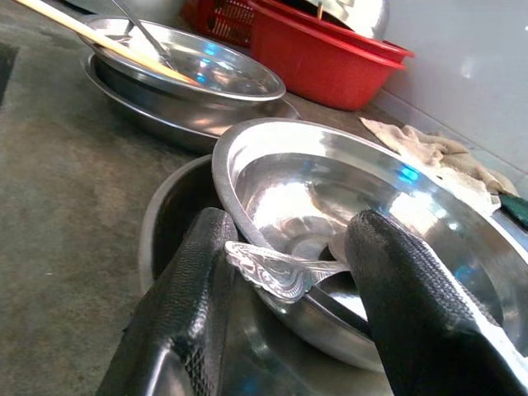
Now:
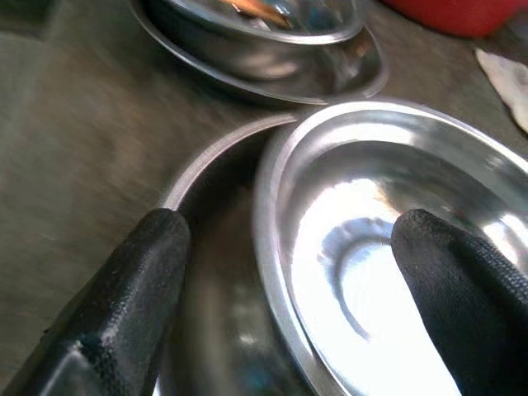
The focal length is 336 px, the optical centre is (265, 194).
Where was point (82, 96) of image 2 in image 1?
[51, 155]
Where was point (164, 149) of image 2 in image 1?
[142, 193]
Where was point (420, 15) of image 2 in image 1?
[313, 96]
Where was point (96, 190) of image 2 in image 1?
[87, 230]
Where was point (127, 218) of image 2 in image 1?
[123, 250]
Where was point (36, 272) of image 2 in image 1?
[42, 307]
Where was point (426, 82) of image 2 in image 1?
hidden
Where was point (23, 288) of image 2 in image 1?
[31, 323]
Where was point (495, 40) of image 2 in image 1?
[369, 112]
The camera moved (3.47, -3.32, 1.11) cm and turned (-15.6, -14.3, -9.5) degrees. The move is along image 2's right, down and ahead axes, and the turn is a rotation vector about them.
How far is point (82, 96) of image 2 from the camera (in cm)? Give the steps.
Match in image 1: (51, 155)
Lens distortion: small
Corrected for the turn = (51, 155) rotated by (15.6, 14.3, 9.5) degrees = (159, 39)
Disparity in x = 159 - 82 = 77 px
Pixels from centre = 159 - 265 = -106 px
Depth = (focal length · move right - pixels from centre · move ahead) / disparity = (336 · 3.47 - (-106) · 1.11) / 77 = (1165.92 - (-117.66)) / 77 = 1283.58 / 77 = 16.7 cm
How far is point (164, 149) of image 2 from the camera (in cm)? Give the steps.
Match in image 1: (142, 193)
Lens distortion: small
Corrected for the turn = (142, 193) rotated by (15.6, 14.3, 9.5) degrees = (237, 88)
Disparity in x = 237 - 164 = 73 px
Pixels from centre = 237 - 265 = -28 px
Depth = (focal length · move right - pixels from centre · move ahead) / disparity = (336 · 3.47 - (-28) · 1.11) / 73 = (1165.92 - (-31.08)) / 73 = 1197 / 73 = 16.4 cm
